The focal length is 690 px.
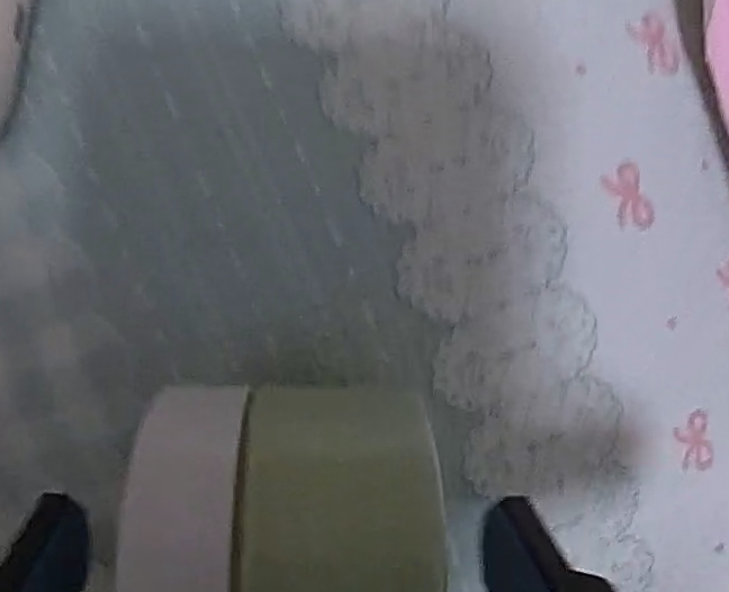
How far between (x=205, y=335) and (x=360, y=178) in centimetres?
4.4

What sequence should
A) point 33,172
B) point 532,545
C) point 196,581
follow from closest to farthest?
point 196,581 < point 532,545 < point 33,172

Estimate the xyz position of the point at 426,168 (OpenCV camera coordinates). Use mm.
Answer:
(13, -26, 140)

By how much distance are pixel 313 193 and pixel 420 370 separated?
4.2 centimetres

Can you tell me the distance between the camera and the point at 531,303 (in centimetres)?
14.3

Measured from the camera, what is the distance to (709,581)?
150mm

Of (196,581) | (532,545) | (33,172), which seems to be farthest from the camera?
(33,172)

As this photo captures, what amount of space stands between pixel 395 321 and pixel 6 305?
0.081 m

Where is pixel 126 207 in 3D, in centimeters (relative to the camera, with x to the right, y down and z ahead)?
(-4.7, -1.8, 13.2)

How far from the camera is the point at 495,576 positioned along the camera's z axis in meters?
0.111

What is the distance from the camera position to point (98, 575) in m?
0.129

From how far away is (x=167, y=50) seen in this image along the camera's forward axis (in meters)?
0.133

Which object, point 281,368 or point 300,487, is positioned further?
point 281,368

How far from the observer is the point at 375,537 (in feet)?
0.283

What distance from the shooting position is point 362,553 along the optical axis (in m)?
0.085

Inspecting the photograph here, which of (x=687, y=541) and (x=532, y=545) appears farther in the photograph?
(x=687, y=541)

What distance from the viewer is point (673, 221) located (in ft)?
0.486

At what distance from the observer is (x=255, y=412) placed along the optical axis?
101 mm

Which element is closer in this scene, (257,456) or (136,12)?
(257,456)

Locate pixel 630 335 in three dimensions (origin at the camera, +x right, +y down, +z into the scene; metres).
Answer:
(0.060, 0.008, 0.146)

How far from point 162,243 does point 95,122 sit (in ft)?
0.097

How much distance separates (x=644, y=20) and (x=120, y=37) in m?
0.120
